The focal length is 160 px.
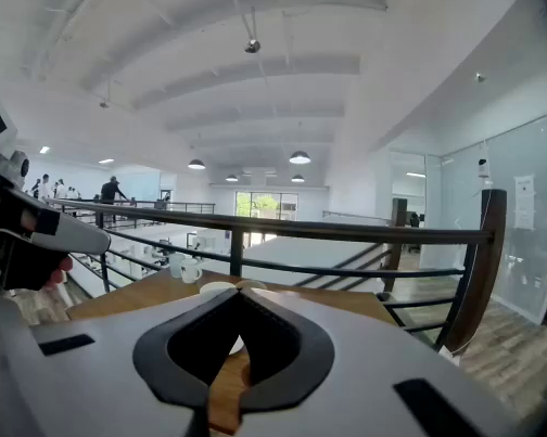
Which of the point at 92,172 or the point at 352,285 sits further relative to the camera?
the point at 92,172

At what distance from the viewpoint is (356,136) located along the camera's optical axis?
9.731ft

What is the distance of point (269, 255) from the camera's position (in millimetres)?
2166

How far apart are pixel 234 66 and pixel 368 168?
310.8 centimetres

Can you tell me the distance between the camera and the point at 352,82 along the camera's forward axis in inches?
100.54

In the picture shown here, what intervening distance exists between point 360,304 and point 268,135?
4449 mm

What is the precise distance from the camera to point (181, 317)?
0.206 ft

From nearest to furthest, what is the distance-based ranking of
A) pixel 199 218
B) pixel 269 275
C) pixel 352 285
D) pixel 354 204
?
pixel 199 218
pixel 269 275
pixel 352 285
pixel 354 204

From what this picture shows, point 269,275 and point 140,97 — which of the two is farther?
point 140,97

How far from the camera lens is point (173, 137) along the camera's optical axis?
3.807 metres

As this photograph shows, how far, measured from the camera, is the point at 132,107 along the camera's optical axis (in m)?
2.522

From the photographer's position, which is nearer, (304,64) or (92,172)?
(304,64)

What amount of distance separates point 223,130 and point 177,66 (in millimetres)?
2010

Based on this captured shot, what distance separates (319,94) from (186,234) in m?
5.342

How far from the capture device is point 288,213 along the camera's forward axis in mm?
4847

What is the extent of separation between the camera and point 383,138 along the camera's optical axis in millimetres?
2139

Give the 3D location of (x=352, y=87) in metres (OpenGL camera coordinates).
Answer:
(1.656, 2.529, -2.656)

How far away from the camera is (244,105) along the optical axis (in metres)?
3.145

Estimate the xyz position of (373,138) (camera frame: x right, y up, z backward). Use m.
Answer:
(1.653, 1.250, -2.368)

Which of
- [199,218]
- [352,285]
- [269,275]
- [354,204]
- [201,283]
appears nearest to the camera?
[201,283]

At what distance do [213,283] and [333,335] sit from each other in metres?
0.689

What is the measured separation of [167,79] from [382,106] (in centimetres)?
372.5

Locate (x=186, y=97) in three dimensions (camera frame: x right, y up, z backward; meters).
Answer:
(-1.755, 2.586, -2.660)
